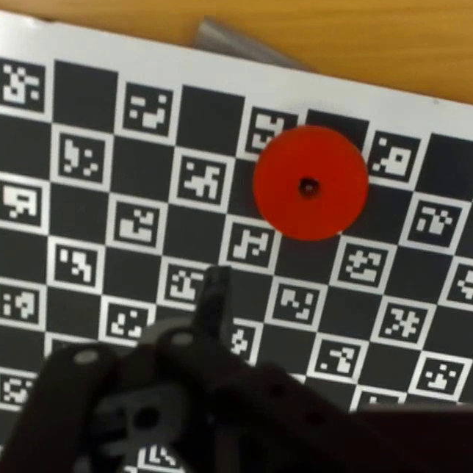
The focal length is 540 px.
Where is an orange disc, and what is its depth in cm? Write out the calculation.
Position in the image: (312, 178)
Edge pixels: (310, 125), (310, 240)
Apparent size = 240 − 125 = 115 px
Real size ≈ 3.7 cm
Distance from the camera = focal length × real size ÷ apparent size = 540 × 3.7 ÷ 115 = 17.4 cm
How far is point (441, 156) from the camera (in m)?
0.174
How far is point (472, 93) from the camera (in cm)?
18.7
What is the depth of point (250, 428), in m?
0.087
